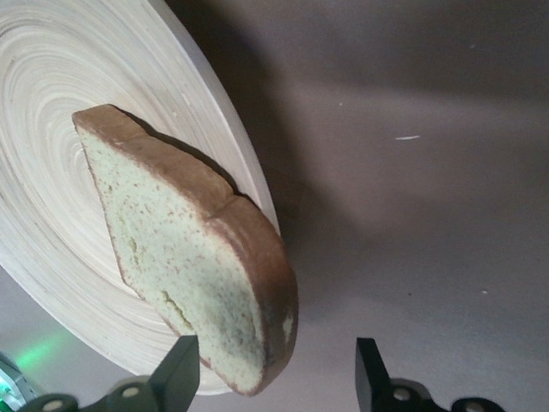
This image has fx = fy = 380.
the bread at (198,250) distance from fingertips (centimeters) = 5.7
